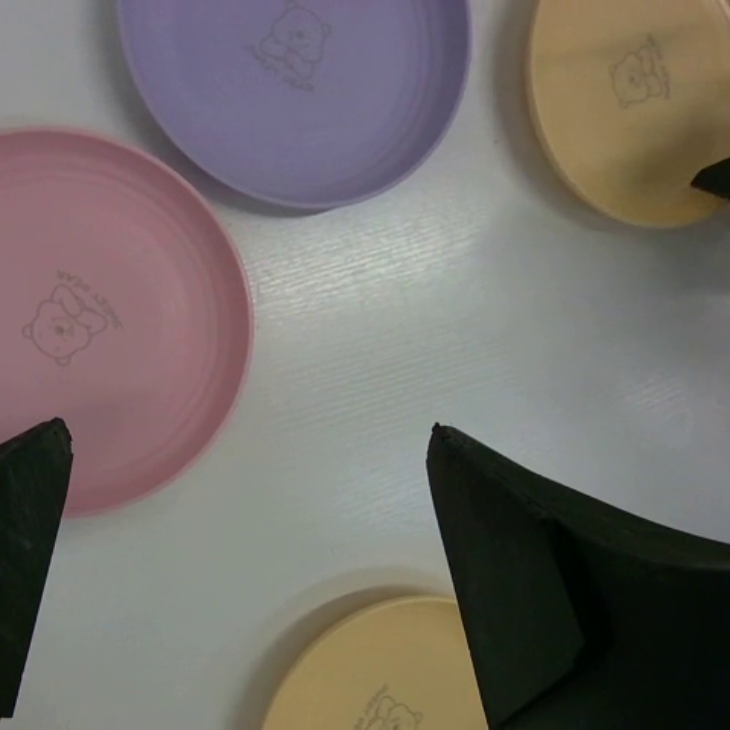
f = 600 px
The correct sideways move for the gripper to avoid the orange-yellow plate located at (393, 668) is to the left.
Of the pink plate located at (41, 274) and the purple plate located at (306, 102), the object closer to the gripper's fingertips is the pink plate.
For the orange-yellow plate located at (393, 668) versus the purple plate located at (306, 102) in the camera frame, the vertical direction is down.
